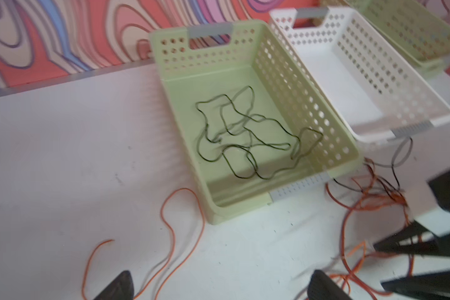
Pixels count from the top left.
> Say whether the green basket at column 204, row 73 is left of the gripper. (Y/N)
Y
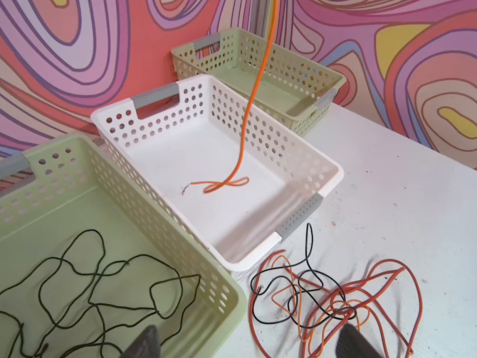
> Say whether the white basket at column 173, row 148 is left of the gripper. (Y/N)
Y
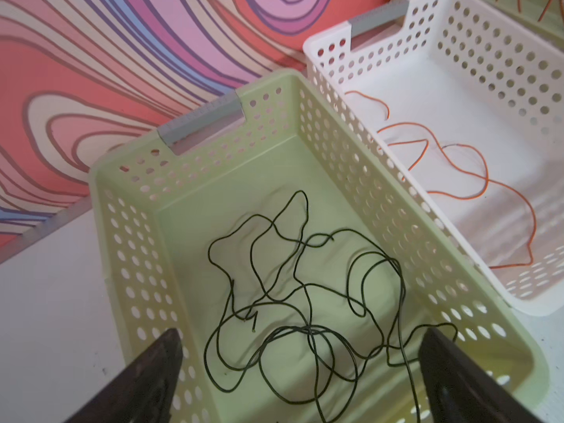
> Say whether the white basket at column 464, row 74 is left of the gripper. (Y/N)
N
